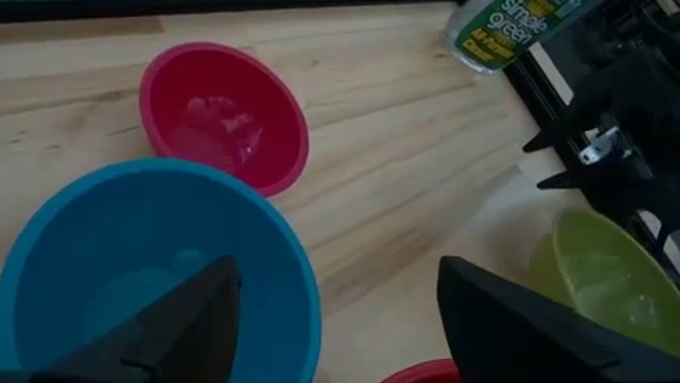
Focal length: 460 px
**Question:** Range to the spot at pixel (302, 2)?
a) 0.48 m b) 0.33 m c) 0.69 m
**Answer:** a) 0.48 m

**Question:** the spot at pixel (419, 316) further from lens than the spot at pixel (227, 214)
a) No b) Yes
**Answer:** b) Yes

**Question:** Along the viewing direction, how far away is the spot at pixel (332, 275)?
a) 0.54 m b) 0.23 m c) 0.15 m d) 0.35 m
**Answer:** d) 0.35 m

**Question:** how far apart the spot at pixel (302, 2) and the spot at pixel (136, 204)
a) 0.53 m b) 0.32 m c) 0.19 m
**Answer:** b) 0.32 m

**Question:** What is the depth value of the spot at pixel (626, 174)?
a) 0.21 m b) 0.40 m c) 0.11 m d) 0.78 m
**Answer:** b) 0.40 m

